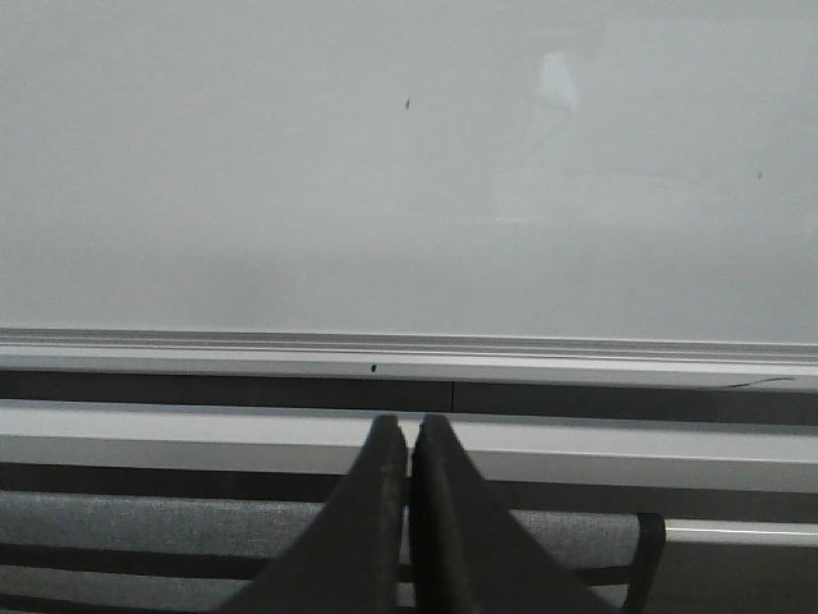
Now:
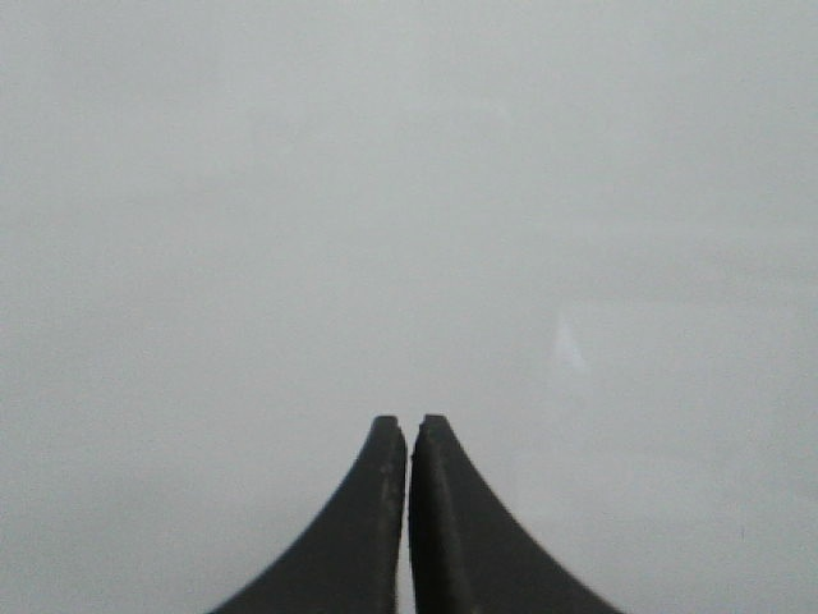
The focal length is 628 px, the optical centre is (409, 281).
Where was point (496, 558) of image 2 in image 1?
on the gripper
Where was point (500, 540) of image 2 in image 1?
on the gripper
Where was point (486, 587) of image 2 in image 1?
on the gripper
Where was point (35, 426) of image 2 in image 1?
out of view
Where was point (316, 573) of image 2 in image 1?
on the gripper
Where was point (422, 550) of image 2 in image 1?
on the gripper
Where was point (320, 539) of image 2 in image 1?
on the gripper
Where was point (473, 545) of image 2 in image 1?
on the gripper
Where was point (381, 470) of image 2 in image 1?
on the gripper
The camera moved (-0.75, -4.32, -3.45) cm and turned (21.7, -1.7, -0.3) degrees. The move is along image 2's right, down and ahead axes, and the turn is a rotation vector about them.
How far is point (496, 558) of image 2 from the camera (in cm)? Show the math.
In image 1: it moves with the camera, so can't triangulate
Depth ≈ 7.2 cm
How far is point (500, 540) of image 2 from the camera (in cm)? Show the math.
In image 1: it moves with the camera, so can't triangulate
Depth ≈ 7.6 cm
